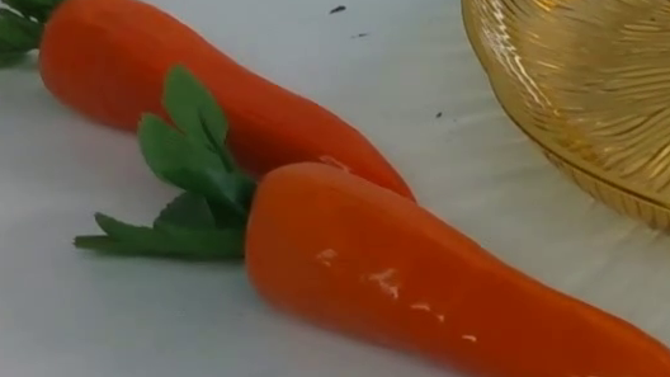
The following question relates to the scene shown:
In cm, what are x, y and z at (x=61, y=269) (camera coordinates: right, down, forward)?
(-7.6, 2.3, 34.1)

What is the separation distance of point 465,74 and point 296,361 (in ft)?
0.452

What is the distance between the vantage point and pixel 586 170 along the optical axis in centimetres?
28.5

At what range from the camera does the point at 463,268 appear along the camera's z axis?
0.888 feet

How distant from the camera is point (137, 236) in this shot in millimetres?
334

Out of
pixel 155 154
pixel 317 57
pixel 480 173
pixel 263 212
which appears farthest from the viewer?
pixel 317 57

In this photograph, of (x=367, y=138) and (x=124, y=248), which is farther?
(x=367, y=138)

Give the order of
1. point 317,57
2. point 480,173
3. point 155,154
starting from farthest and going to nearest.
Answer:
point 317,57 → point 480,173 → point 155,154

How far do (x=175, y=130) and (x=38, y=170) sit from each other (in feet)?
0.243

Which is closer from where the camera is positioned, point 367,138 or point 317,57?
point 367,138

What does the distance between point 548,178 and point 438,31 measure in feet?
0.309

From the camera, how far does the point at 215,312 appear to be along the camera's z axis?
0.319m

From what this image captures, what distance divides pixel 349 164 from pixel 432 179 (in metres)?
0.034

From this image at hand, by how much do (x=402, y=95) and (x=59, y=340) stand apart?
13.8 cm

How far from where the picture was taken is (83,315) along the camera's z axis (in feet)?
1.068

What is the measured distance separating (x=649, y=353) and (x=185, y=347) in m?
0.124

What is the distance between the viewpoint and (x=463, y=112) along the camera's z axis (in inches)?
14.86

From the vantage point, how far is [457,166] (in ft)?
1.165

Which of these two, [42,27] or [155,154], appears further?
[42,27]

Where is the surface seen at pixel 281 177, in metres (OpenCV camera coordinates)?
(-0.013, -0.003, 0.296)

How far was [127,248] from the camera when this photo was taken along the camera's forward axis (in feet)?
1.116

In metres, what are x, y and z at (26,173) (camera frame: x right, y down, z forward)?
(-0.094, -0.004, 0.379)

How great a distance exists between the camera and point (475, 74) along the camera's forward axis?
0.394 m
